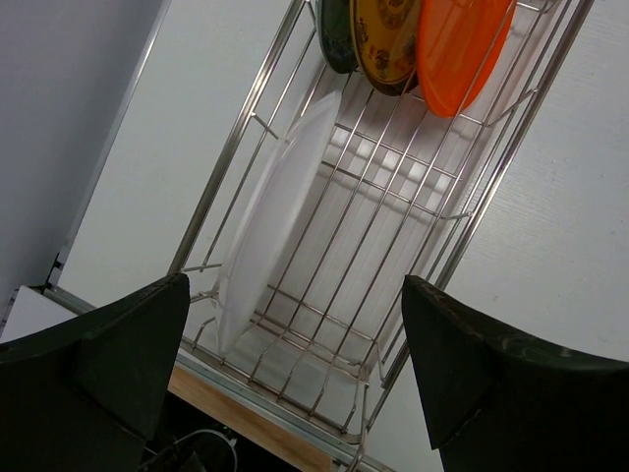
From where the camera sits, is the orange plate @ x=463, y=49 closer or farther than the white plate @ x=281, y=212?
Answer: farther
In the picture, would the dark teal plate @ x=336, y=33 be moved right or left to get to the orange plate @ x=463, y=49?
Answer: right
The yellow-brown plate @ x=388, y=39 is the goal; which way does the white plate @ x=281, y=212 move relative to the camera: farther or closer?
Answer: farther
quick one: does the white plate @ x=281, y=212 move right or left to get to the orange plate @ x=463, y=49?
Answer: right
